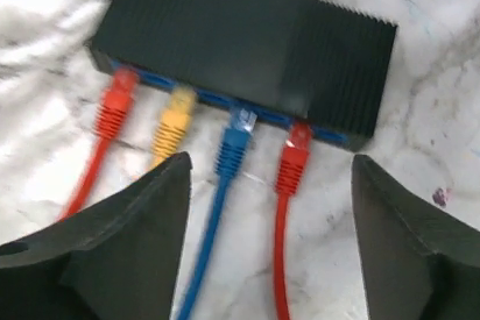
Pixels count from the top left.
I'm aiming for the yellow plug at pixel x=177, y=115: left or right from here? -> Left
how far is the yellow plug at pixel x=177, y=115 in front of gripper along the direction its pointing
Don't use digits. -> Five centimetres
